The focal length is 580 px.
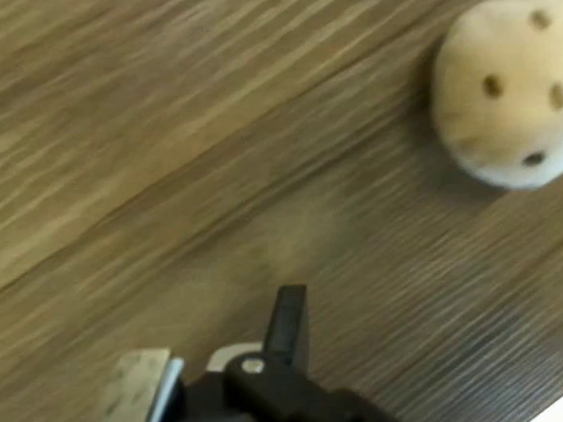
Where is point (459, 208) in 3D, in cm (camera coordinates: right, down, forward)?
(5.7, -0.1, 18.1)

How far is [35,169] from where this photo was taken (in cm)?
15.1

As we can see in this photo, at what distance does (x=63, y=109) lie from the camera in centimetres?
14.9

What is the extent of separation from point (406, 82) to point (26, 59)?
0.095 metres

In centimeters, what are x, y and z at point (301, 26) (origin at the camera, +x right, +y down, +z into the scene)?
(0.6, -4.7, 15.4)

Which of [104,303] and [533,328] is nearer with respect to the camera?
[104,303]

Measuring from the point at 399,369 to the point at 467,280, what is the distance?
3.8cm

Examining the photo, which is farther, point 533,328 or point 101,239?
point 533,328

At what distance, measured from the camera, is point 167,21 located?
147 millimetres

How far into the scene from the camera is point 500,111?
140 millimetres

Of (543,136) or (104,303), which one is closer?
(543,136)

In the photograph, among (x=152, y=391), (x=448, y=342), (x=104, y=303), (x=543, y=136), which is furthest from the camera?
(x=448, y=342)

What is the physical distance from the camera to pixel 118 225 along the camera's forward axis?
0.523 ft

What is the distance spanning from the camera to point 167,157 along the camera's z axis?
0.515ft

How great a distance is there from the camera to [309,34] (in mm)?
155

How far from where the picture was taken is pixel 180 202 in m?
0.161

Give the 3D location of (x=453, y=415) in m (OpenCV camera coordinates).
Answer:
(0.062, 0.075, 0.203)

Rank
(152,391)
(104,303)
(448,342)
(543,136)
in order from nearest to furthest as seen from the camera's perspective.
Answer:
(152,391) < (543,136) < (104,303) < (448,342)

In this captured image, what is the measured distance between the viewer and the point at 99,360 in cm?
16.9

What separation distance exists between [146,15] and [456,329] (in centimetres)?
13.5

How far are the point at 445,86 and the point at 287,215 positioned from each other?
2.22 inches

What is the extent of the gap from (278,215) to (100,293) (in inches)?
2.04

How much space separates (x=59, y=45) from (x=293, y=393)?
9.7cm
